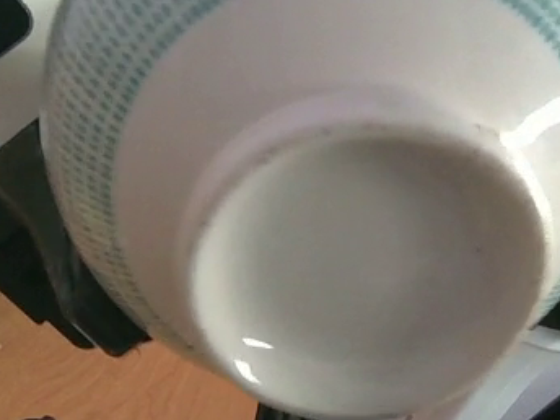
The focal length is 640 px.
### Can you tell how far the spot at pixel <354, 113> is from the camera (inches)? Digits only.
2.8

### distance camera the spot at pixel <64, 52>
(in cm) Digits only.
9.1

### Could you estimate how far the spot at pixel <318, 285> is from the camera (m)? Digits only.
0.083

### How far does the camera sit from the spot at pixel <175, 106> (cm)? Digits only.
8.1

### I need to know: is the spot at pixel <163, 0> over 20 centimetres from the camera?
no

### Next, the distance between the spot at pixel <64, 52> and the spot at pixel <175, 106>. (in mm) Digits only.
21

